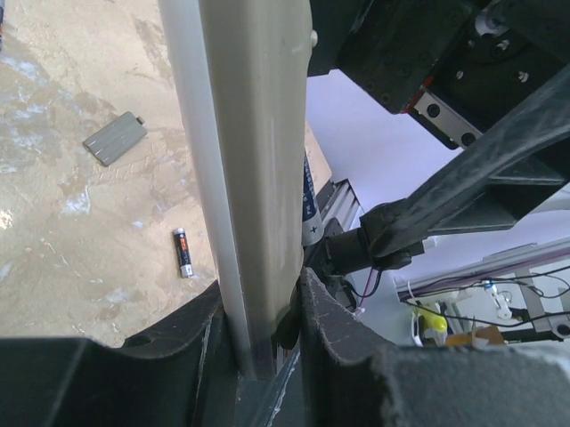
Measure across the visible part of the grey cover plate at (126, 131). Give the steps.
True size: about 2.4 cm
Edge pixels: (108, 125), (126, 150)
Size in pixels = sqrt((126 - 108)^2 + (150 - 125)^2) = 31 px
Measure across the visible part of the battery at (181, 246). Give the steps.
True size: about 4.2 cm
Edge pixels: (178, 228), (187, 276)
Size in pixels = sqrt((187 - 178)^2 + (276 - 228)^2) = 49 px
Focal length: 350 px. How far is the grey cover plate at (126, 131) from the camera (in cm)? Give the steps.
Distance from the camera = focal length * true size / size in pixels = 350 * 2.4 / 31 = 27.1 cm
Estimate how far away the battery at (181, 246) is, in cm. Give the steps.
Distance from the camera = focal length * true size / size in pixels = 350 * 4.2 / 49 = 30.0 cm
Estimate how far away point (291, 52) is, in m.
0.06
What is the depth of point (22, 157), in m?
0.22
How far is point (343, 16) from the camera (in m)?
0.14
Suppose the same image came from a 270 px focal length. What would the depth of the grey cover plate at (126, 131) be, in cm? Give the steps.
Distance from the camera = focal length * true size / size in pixels = 270 * 2.4 / 31 = 20.9 cm
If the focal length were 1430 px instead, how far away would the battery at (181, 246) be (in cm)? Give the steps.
Distance from the camera = focal length * true size / size in pixels = 1430 * 4.2 / 49 = 122.6 cm
